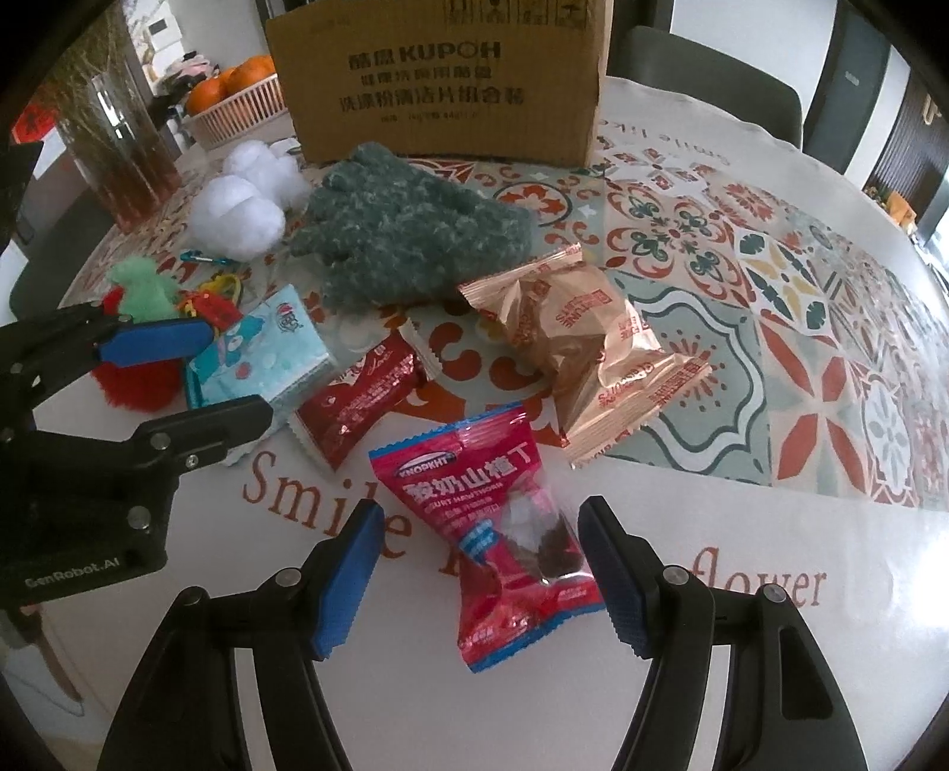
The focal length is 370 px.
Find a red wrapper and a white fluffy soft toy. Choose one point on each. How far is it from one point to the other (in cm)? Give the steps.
Red wrapper: at (337, 416), depth ≈ 12.8 cm
White fluffy soft toy: at (235, 220), depth ≈ 14.5 cm
Gap across the image ≈ 13.0 cm
Depth gap = 14.5 - 12.8 = 1.7 cm
Total distance = sqrt(gap across the image^2 + depth gap^2) = sqrt(13.0^2 + 1.7^2) = 13.1 cm
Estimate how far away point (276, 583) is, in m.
0.068
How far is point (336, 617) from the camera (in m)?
0.069
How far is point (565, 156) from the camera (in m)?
0.206
